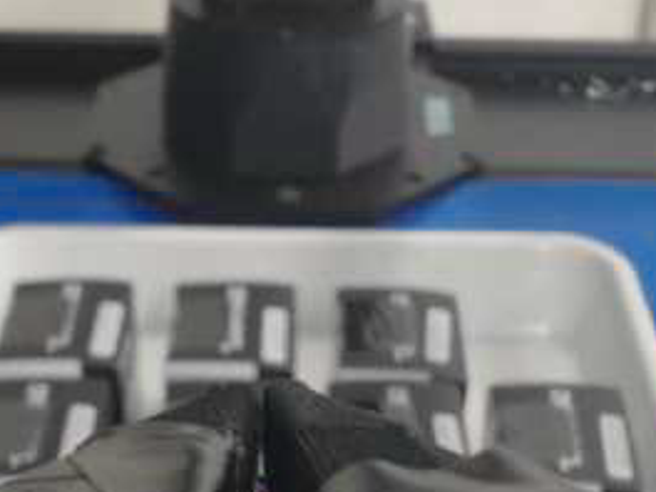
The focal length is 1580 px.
Query: distance camera the tray at [649, 349]
In millimetres, please.
Result: around 600 millimeters
Query: Depth estimate for the spot at [485, 224], please. In millimetres, please.
Result: around 761 millimeters
Query: Report the depth value at the spot at [468, 200]. In millimetres, please.
Result: around 782 millimeters
Query: I want to know how far the spot at [137, 90] is from the camera. In millimetres, please.
Result: around 838 millimeters
Query: i need the depth for the spot at [600, 205]
In millimetres, please.
Result: around 788 millimeters
Query: How far away from the viewer does the spot at [465, 326] sit? In millimetres, please.
Result: around 663 millimeters
Query: Not the pixel distance, the real one: how far is the tray at [649, 349] from the spot at [137, 90]? In millimetres, please.
Result: around 348 millimeters
Query: What's the depth of the spot at [8, 190] in this frame? In millimetres, please.
Result: around 765 millimeters
